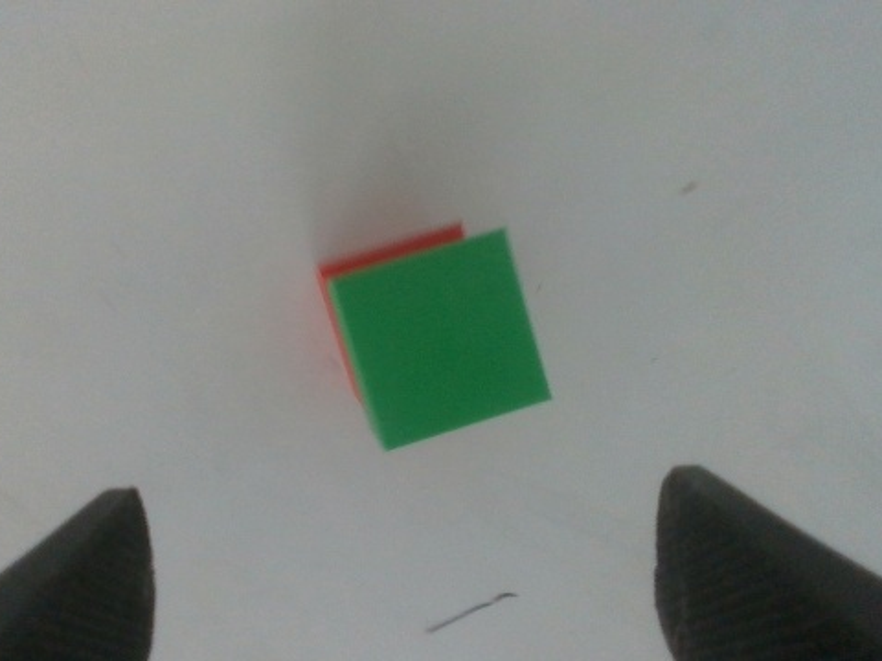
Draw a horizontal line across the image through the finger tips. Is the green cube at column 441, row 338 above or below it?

above

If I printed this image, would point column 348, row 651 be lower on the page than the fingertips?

yes

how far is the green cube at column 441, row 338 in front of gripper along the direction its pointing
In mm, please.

approximately 109 mm

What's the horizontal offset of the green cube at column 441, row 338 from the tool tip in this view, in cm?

1.1 cm to the right

